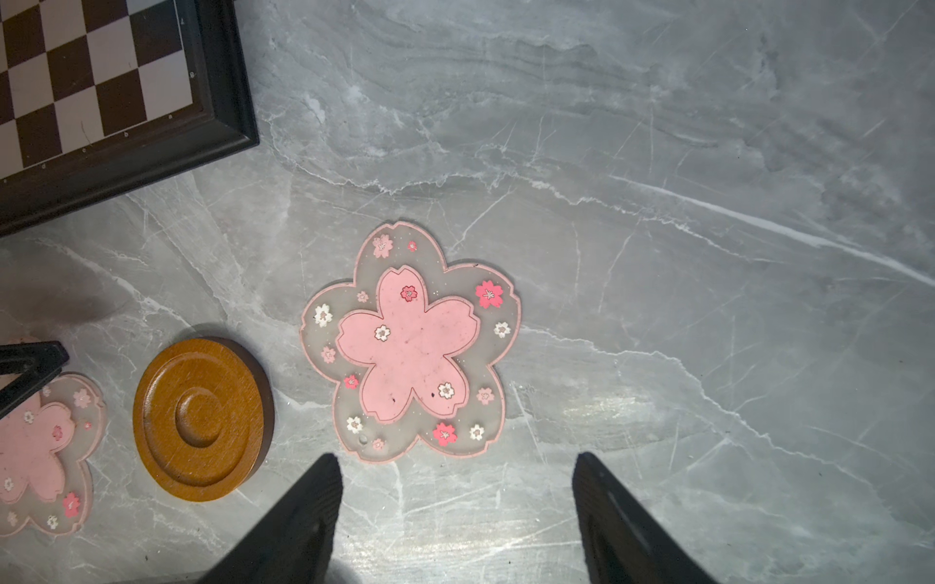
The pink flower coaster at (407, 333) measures 142 millimetres across.
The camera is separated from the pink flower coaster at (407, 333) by 225 millimetres.
